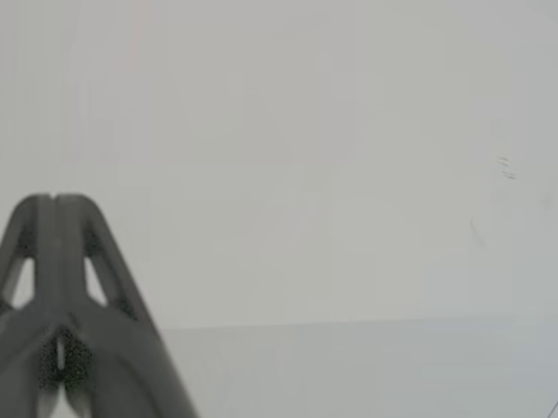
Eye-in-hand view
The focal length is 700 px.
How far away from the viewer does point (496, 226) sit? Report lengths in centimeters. about 76.3 centimeters
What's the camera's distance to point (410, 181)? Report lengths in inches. about 27.7 inches
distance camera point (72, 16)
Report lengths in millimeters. about 527 millimeters
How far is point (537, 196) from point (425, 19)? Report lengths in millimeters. about 237 millimeters
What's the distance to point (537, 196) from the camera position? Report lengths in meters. about 0.745 meters
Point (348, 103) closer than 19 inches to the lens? no
